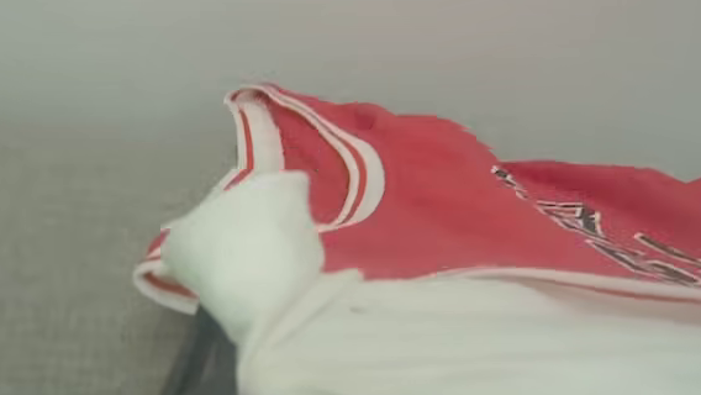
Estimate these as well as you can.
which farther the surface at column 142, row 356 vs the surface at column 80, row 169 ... the surface at column 80, row 169
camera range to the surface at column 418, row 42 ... 0.458 m
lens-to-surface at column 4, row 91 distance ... 0.420 m
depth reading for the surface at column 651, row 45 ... 0.482 m
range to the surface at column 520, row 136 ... 0.514 m
